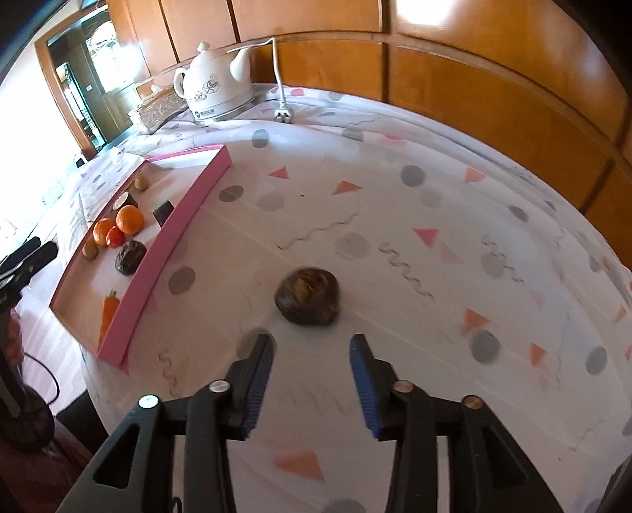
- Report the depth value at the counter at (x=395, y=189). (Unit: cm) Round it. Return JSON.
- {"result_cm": 25}
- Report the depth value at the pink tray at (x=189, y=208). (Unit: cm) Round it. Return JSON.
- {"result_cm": 25}
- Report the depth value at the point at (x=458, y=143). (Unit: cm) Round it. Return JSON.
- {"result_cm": 27}
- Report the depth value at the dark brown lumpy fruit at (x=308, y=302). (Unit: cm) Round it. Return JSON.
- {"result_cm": 17}
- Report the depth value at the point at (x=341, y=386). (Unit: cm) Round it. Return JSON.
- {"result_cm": 16}
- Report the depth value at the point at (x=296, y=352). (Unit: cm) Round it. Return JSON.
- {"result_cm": 17}
